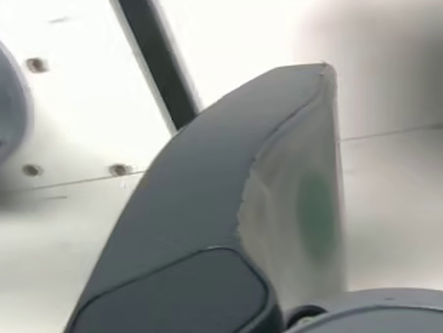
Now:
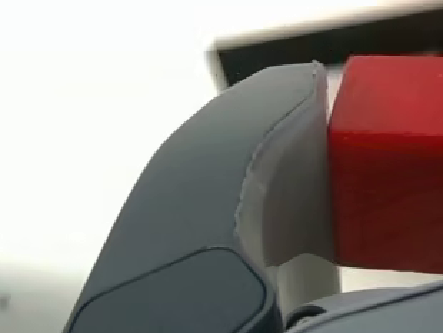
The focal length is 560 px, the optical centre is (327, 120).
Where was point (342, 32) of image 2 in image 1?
out of view
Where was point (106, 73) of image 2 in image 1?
out of view
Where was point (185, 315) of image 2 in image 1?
on the gripper
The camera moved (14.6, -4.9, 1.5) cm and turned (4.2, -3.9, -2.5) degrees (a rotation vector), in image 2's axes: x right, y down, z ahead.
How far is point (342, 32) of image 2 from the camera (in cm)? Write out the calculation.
Match in image 1: out of view, so can't triangulate
Depth by eye ≈ 19.4 cm
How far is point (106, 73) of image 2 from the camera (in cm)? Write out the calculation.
Match in image 1: out of view, so can't triangulate
Depth by eye ≈ 21.4 cm
